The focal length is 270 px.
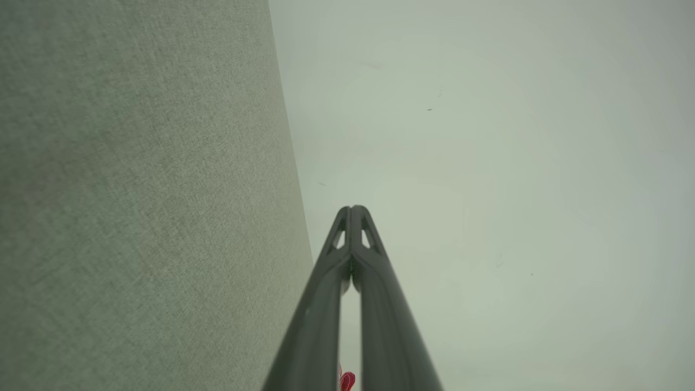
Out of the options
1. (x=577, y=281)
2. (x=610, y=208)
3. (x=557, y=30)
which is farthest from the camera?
(x=577, y=281)

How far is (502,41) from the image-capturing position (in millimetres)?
412

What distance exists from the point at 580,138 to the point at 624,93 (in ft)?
0.310

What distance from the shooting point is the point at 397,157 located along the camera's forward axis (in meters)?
0.505

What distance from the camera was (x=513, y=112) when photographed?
0.448 meters

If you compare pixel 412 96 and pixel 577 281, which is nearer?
pixel 412 96

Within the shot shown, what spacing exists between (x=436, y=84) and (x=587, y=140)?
287 millimetres

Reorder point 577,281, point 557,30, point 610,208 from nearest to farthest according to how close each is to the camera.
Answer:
1. point 557,30
2. point 610,208
3. point 577,281

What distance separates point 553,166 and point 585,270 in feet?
0.892

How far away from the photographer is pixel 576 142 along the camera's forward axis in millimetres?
450

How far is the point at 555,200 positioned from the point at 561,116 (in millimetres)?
160

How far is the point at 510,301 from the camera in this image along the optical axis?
619 mm

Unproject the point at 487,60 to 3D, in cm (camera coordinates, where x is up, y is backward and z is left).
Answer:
(24.4, -42.3, -23.0)

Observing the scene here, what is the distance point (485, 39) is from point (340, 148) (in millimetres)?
300

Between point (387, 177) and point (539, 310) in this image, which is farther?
point (539, 310)

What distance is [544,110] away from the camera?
0.440 metres

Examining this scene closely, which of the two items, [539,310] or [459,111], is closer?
[459,111]

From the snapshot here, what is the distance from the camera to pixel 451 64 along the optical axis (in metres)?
0.433

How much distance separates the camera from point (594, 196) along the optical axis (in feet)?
1.591

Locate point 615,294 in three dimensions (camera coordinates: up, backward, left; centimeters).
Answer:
(-20.3, -57.5, -62.1)

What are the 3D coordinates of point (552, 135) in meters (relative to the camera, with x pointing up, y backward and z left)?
(0.128, -0.452, -0.362)

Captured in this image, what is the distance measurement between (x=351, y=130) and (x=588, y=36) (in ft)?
1.347

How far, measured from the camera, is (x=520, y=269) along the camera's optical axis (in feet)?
1.897
